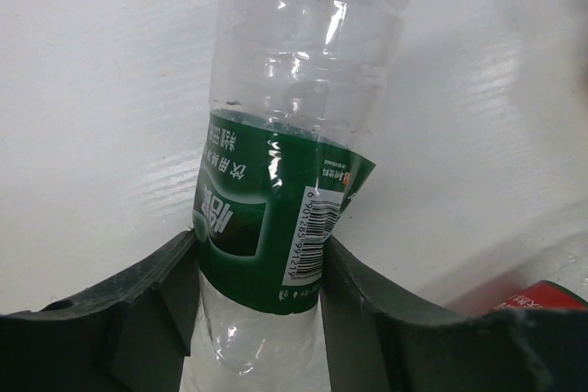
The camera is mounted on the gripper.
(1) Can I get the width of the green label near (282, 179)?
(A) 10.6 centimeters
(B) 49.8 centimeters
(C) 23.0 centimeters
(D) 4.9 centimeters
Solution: (D)
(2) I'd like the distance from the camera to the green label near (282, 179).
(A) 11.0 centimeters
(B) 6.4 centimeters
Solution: (A)
